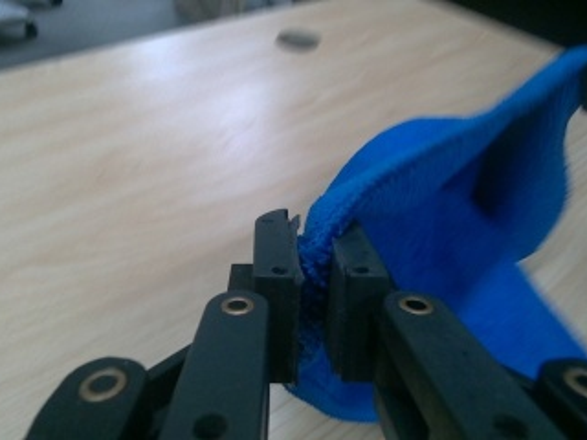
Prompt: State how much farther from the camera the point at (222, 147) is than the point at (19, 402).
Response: 13.7 centimetres.

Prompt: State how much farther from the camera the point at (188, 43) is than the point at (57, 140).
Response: 12.8 centimetres.

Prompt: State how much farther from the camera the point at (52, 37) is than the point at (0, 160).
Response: 127.8 centimetres.

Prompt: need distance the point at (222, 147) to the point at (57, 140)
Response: 12.6 centimetres.

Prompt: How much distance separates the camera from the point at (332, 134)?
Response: 33.0 centimetres.

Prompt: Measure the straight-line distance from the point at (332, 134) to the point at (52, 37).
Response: 173.0 centimetres.

